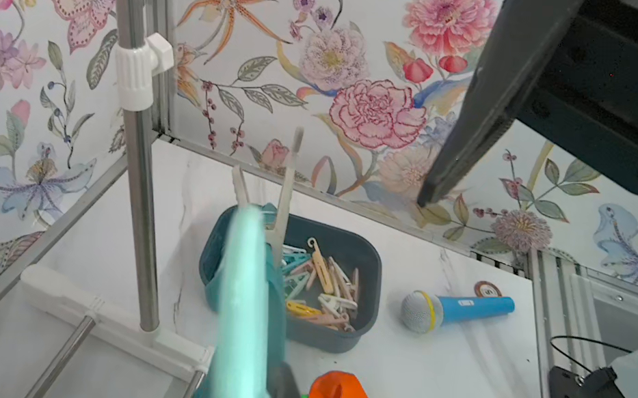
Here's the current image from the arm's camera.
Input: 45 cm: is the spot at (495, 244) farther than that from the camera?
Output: Yes.
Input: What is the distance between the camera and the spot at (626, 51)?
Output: 16 cm.
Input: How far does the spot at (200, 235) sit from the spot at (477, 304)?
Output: 42 cm.
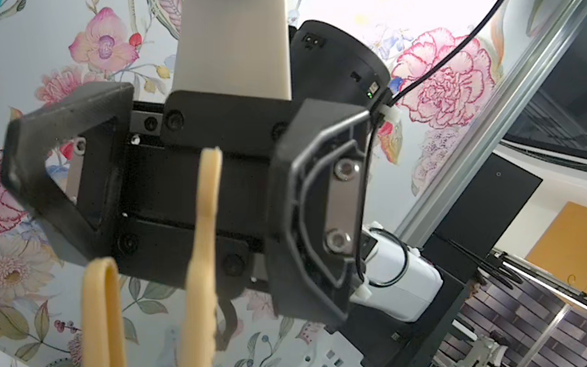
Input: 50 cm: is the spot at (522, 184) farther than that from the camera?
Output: Yes.
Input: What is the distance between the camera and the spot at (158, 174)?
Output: 17 cm.
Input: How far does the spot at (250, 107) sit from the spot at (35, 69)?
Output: 54 cm.
